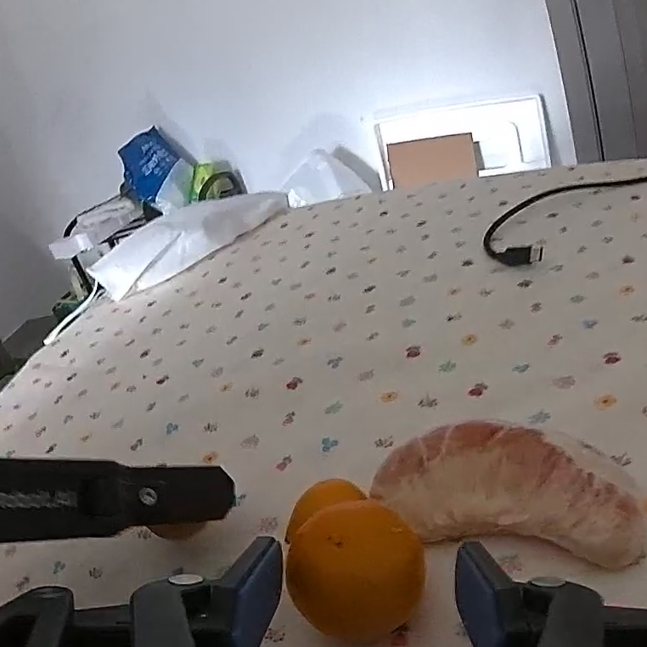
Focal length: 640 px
Nearer to camera: the orange, or the peeled pomelo segment? orange
How wide is the orange where the fingers would close on it (cm)? 3.9
